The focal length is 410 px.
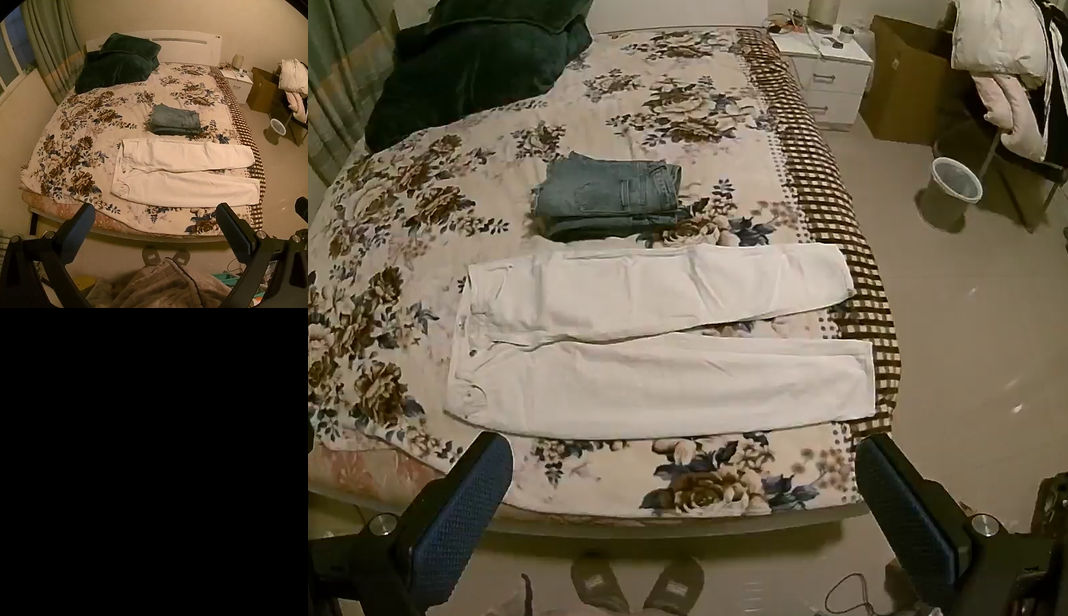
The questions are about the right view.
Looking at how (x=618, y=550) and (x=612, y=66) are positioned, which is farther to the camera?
(x=612, y=66)

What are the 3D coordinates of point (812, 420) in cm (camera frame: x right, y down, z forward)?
(24.2, 21.9, 75.3)

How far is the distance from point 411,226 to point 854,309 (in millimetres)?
1211

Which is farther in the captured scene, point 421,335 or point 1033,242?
point 1033,242

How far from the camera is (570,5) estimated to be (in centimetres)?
134.5

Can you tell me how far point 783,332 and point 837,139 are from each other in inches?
61.80

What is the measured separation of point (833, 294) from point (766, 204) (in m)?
0.295

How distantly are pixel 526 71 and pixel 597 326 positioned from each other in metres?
1.093

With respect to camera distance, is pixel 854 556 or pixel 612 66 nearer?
pixel 854 556

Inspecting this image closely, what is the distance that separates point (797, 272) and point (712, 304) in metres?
0.207

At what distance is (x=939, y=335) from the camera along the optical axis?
137.4 centimetres

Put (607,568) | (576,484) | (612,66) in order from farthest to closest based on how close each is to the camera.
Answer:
(612,66)
(607,568)
(576,484)

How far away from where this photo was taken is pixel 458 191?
1.063 meters

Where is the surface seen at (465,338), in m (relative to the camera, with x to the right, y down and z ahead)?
(-0.494, 0.067, 0.817)

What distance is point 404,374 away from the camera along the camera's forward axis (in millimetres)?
777

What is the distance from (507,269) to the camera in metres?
0.898

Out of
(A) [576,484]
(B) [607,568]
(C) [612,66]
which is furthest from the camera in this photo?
(C) [612,66]

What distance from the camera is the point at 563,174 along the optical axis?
3.046 feet

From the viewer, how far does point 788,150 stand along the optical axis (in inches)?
43.48

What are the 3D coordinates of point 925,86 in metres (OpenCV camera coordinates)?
(1.190, -1.121, 1.591)

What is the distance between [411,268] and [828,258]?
41.67 inches

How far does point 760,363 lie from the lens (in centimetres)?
78.9

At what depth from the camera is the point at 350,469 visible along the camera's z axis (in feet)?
2.212
